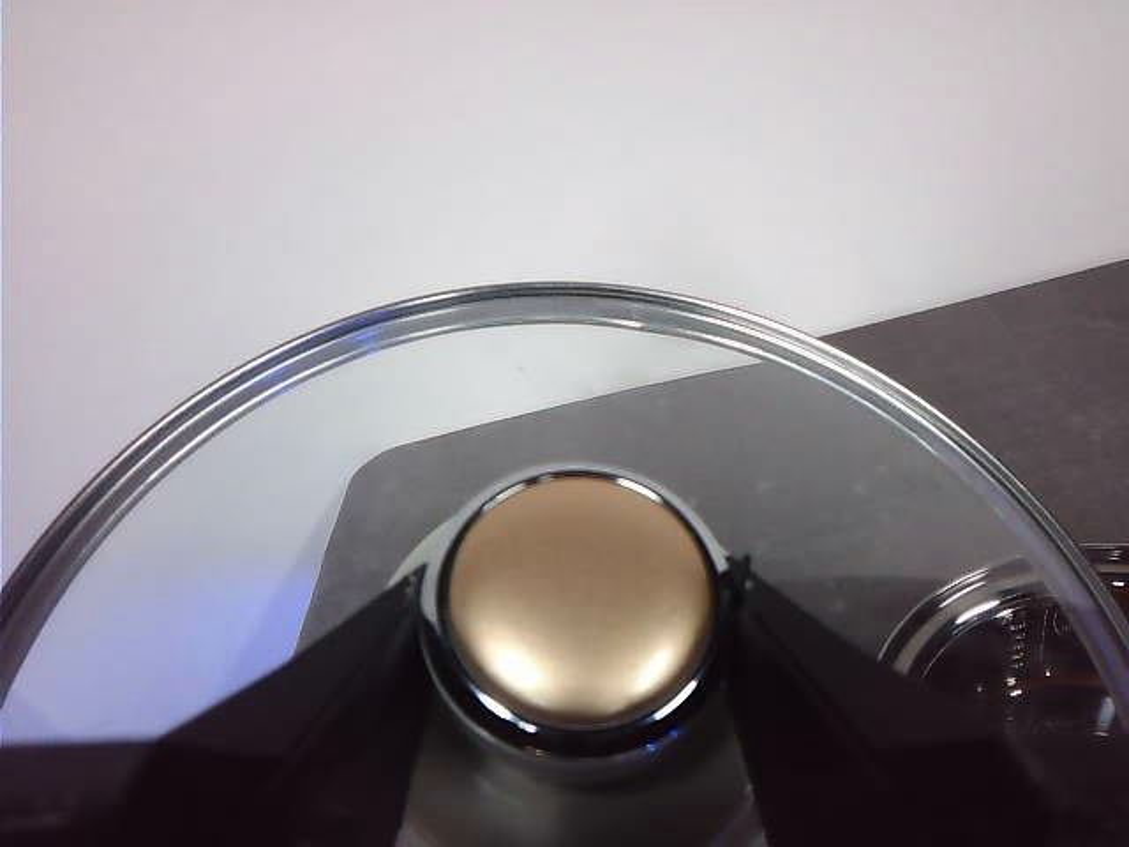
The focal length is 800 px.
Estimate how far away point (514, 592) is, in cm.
10.9
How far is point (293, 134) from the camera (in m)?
0.679
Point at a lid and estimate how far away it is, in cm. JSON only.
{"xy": [551, 563], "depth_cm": 11.2}
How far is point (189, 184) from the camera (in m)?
0.688
